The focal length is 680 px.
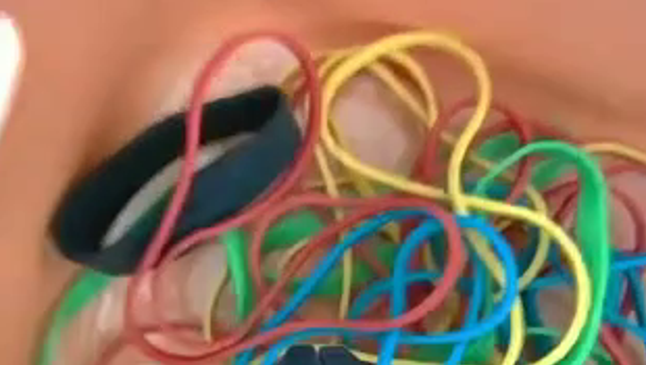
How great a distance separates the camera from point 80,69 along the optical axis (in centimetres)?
13.3

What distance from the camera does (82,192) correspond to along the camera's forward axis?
0.462 ft

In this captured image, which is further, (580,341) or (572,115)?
(572,115)

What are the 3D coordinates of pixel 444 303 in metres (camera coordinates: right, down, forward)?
(0.025, 0.026, 0.146)

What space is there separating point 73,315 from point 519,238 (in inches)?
4.07

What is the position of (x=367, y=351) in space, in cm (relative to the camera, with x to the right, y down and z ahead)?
(1.0, 3.7, 14.8)

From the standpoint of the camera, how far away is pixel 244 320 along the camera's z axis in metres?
0.154

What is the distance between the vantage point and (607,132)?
0.165m

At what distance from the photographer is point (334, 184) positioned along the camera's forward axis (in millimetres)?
159

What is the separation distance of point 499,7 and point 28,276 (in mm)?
112

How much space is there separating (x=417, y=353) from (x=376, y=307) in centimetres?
1.5

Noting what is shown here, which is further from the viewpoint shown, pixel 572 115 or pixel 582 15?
pixel 572 115

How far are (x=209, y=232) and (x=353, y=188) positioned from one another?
0.035 m

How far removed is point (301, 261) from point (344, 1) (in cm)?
5.9

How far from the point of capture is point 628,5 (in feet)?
0.434

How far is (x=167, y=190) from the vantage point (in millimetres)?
147

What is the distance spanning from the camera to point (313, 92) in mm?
152

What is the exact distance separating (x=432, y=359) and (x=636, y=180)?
2.64 inches

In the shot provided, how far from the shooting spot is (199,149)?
0.147 metres

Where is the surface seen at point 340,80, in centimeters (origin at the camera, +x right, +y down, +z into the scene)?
(0.3, -2.2, 15.6)
